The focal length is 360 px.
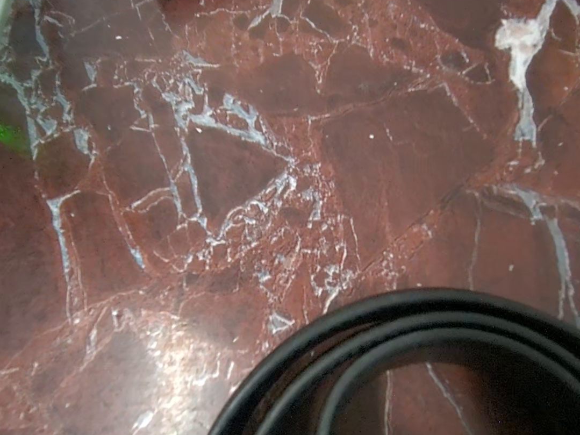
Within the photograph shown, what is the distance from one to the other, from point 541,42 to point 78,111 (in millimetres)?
212

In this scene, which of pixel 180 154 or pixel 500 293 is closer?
pixel 500 293

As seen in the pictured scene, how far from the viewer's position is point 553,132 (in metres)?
0.145

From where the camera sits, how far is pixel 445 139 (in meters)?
0.149

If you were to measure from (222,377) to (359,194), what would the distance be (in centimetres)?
8.0

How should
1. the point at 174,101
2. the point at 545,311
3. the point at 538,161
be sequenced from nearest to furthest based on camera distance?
the point at 545,311
the point at 538,161
the point at 174,101

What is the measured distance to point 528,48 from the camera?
16.5 centimetres

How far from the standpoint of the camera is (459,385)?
11.0 centimetres

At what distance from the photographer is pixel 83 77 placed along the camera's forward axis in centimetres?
18.2

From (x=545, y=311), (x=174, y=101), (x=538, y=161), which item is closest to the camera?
(x=545, y=311)

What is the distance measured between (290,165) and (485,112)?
8.6 centimetres

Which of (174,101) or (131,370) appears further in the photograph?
(174,101)

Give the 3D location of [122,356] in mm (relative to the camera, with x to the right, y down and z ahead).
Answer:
(-57, 45, 126)

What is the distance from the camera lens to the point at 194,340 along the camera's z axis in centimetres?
12.6

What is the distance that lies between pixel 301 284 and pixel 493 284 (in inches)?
2.71

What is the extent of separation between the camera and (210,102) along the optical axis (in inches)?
6.64

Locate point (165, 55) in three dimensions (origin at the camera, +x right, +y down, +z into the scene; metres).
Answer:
(-0.058, -0.070, 0.183)

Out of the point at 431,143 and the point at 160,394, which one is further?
the point at 431,143

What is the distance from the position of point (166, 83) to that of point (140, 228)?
2.67 inches

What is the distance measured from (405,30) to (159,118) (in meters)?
0.119

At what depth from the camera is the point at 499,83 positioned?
6.23 inches

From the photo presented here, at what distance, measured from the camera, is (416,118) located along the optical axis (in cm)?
15.5

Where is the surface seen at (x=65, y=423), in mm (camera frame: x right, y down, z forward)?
(-73, 63, 119)
